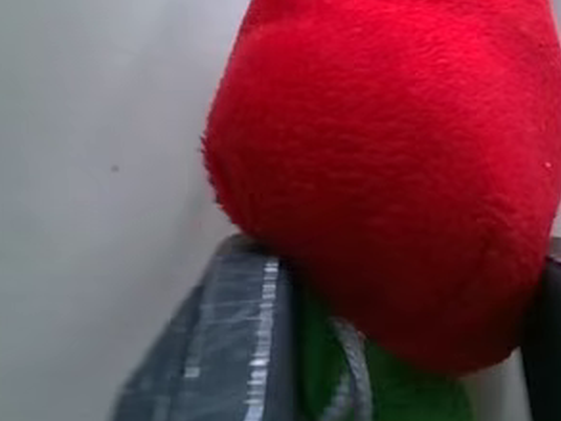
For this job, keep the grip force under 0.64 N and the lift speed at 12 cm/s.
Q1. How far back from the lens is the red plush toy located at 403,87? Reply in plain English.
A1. It's 79 millimeters away.

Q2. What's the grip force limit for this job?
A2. 0.64 N

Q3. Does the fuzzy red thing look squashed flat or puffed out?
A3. Puffed out

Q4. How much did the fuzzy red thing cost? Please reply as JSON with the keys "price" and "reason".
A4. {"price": null, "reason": "The photo doesn't show what it cost."}

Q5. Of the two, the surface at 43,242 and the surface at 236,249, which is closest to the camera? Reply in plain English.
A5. Going with the surface at 236,249.

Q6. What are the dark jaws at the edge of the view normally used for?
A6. Gripping and holding things

